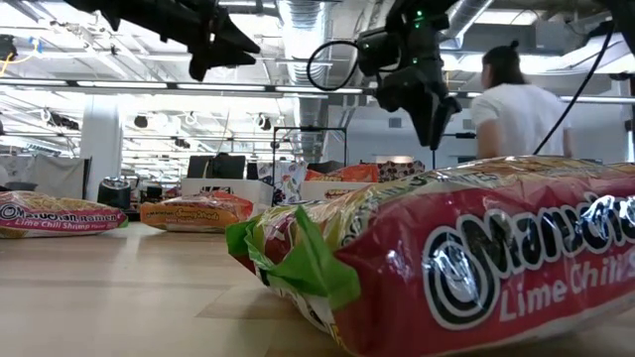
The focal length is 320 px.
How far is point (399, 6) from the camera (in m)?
0.518
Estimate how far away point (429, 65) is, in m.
0.504
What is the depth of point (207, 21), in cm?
45.2
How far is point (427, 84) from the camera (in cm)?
45.5
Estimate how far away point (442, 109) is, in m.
0.532
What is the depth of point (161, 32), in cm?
48.6
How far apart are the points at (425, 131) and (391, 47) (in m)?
0.157
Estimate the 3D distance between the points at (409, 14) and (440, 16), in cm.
5.1
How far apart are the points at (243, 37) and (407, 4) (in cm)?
26.7
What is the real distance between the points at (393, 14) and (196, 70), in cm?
34.2
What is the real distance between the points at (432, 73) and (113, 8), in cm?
47.2
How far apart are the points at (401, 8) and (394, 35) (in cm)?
4.1
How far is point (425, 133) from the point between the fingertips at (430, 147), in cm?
3.1
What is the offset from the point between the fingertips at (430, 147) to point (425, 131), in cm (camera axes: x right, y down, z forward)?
-1.5, -2.2, -2.0
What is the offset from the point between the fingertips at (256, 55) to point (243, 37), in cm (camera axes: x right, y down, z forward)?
-1.5, -1.7, -2.9
